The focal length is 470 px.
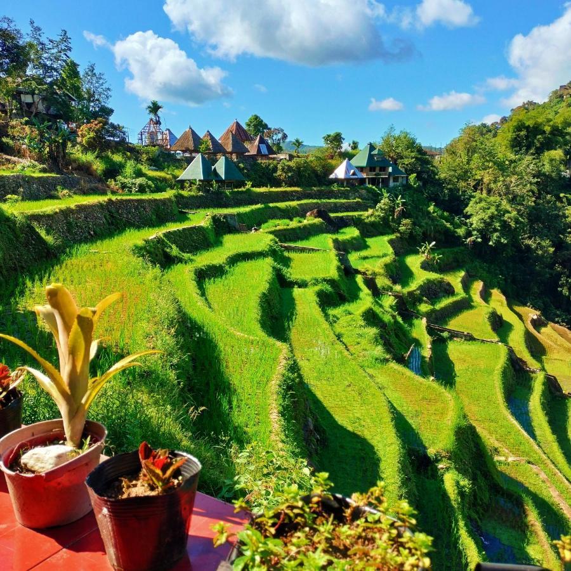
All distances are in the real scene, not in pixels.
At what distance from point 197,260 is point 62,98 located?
2134 centimetres

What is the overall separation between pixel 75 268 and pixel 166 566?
694cm

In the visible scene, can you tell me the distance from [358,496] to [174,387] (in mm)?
3649

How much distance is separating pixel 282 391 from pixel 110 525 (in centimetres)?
427

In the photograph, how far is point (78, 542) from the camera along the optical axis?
2.34 m

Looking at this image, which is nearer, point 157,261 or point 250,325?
point 250,325

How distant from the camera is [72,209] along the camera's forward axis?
1088 centimetres

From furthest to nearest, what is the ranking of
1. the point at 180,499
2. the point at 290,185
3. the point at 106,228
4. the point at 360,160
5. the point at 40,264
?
the point at 360,160 > the point at 290,185 > the point at 106,228 > the point at 40,264 > the point at 180,499

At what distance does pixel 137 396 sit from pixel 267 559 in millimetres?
3124

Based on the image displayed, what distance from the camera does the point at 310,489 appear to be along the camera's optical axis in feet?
13.3

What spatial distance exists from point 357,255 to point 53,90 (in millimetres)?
20300

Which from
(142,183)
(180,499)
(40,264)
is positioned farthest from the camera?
(142,183)

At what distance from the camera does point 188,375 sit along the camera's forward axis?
249 inches

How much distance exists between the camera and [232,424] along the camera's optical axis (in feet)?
18.9

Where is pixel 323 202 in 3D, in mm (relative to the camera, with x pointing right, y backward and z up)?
(2132, -26031, 4599)

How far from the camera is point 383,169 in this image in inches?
1367

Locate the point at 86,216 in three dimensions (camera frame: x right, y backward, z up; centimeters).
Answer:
(-485, -1142, 168)

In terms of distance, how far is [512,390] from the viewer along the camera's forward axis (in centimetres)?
1426

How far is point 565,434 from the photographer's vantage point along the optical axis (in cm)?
1317

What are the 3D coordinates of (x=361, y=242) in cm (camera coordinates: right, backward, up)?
(360, -2227, 203)

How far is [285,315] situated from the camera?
36.6 feet

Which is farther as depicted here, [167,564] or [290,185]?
[290,185]
